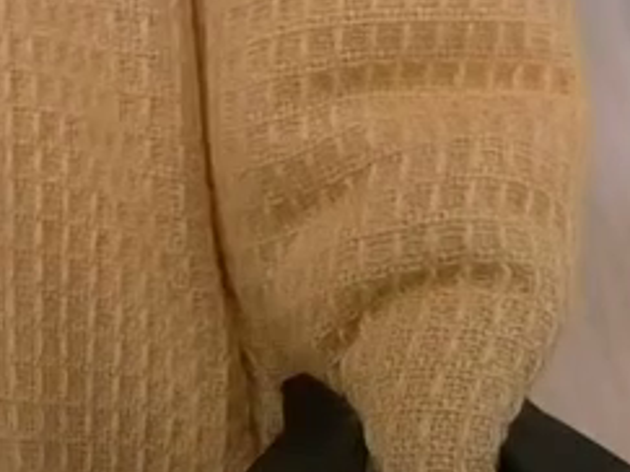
(1) What is the distance between point column 460, row 162 and the roll at column 426, row 369, measured point to point? [millimeters] No need to be exact. Just the number.
Solution: 24
(2) is the roll at column 426, row 369 more distant from the lens than point column 226, row 68
Solution: No
(3) Let me know how far beyond point column 343, row 426 point column 252, row 325 sits along the viewing direction. [millimeters] No need to be exact. Just the number.
Solution: 22
(4) need distance point column 493, row 403 to point column 226, row 68
[millimeters] No need to be exact. Just the number.
Solution: 56
(5) Taking depth into account, what's the distance between point column 294, row 35 and point column 312, row 11? [millimeters] No need to be exact. Just the number.
Solution: 4
